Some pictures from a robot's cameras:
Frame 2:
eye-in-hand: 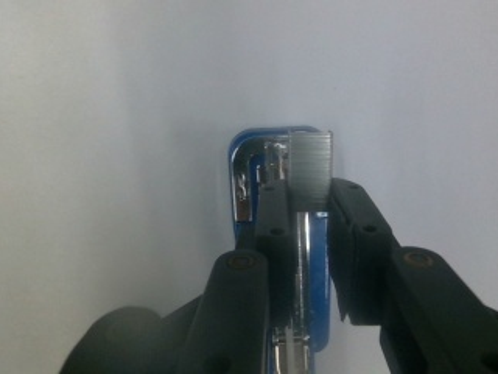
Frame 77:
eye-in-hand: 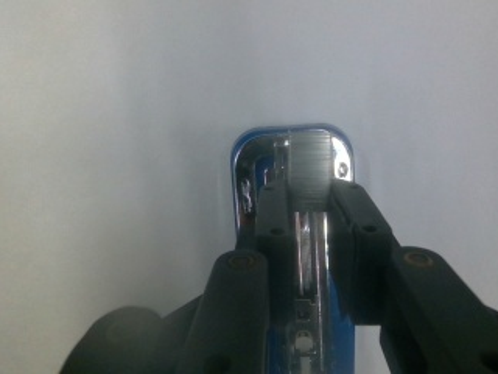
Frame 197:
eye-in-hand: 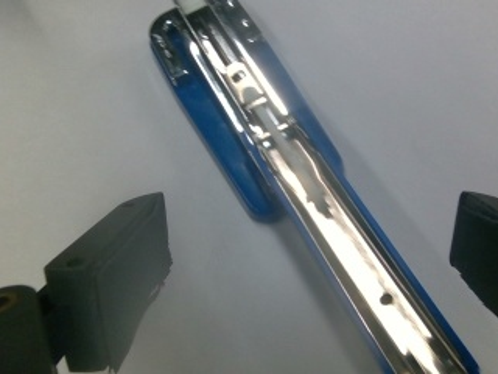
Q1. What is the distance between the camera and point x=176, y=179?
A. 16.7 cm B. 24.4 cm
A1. A. 16.7 cm

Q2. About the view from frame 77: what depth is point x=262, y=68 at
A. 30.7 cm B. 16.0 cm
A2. B. 16.0 cm

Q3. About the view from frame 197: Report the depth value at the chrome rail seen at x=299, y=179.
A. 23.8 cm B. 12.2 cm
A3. B. 12.2 cm

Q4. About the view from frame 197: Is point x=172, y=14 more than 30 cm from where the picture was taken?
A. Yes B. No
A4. B. No

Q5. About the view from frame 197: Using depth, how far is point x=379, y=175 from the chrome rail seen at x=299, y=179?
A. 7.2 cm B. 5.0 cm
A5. B. 5.0 cm

